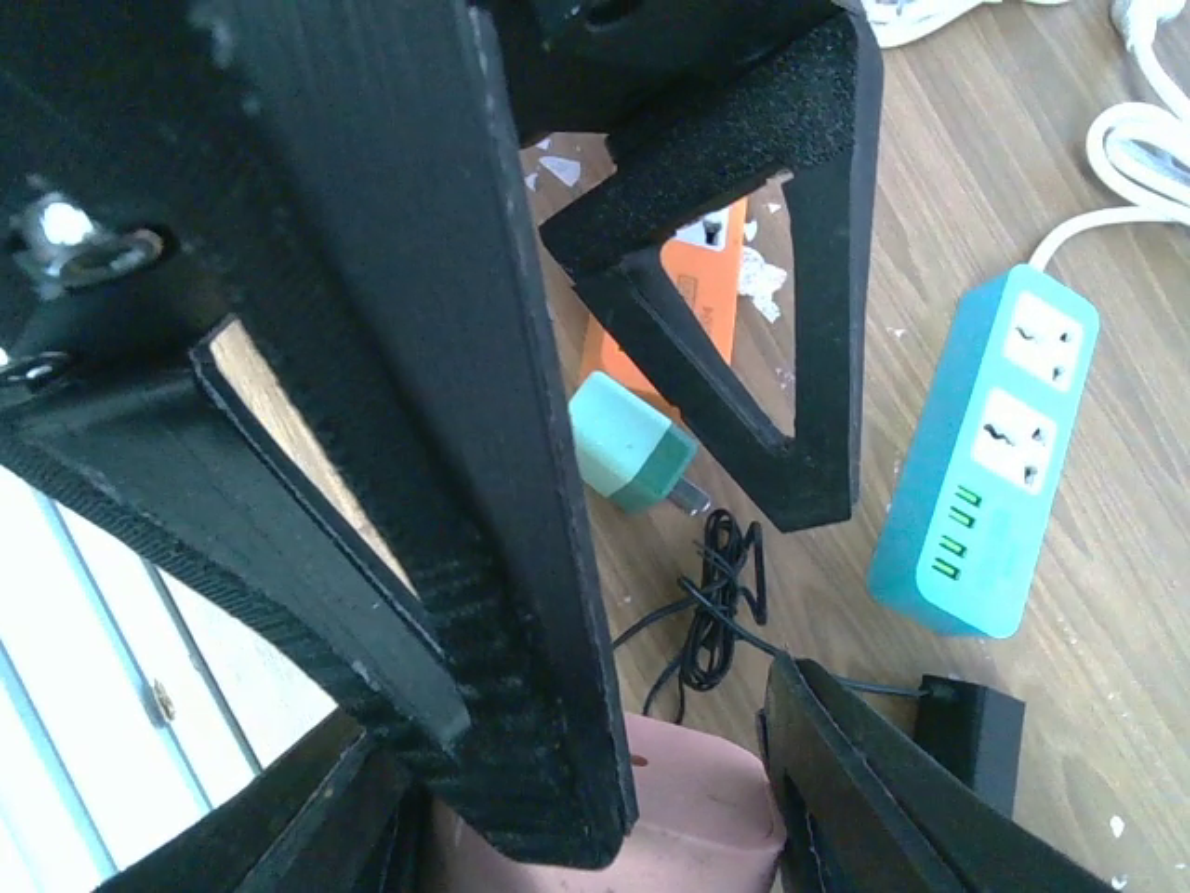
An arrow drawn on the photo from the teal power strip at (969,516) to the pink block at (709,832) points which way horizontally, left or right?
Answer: left
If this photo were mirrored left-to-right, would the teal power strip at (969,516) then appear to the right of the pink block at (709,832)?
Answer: no
